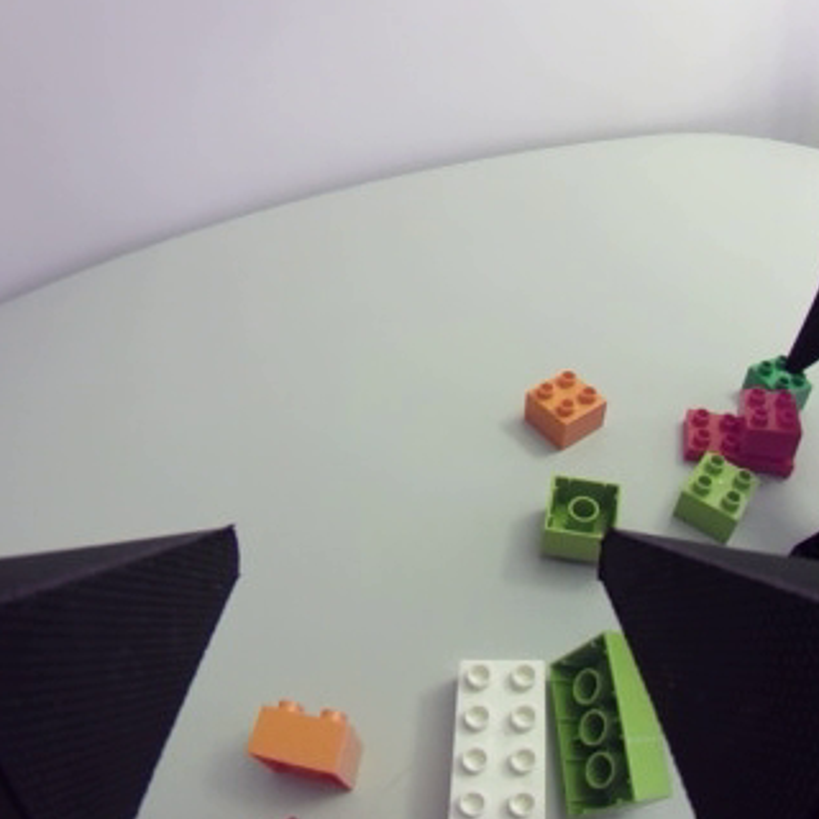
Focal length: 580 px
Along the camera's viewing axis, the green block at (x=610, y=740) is 6.4 in out.
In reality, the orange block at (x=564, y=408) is 1.4 in wide.
